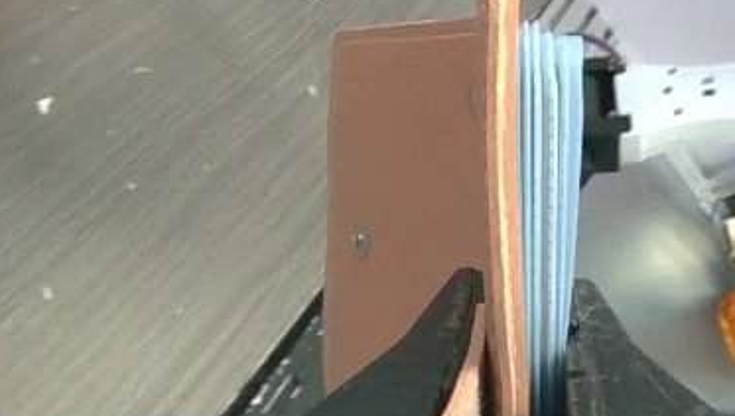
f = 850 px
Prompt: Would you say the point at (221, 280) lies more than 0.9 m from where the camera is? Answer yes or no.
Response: no

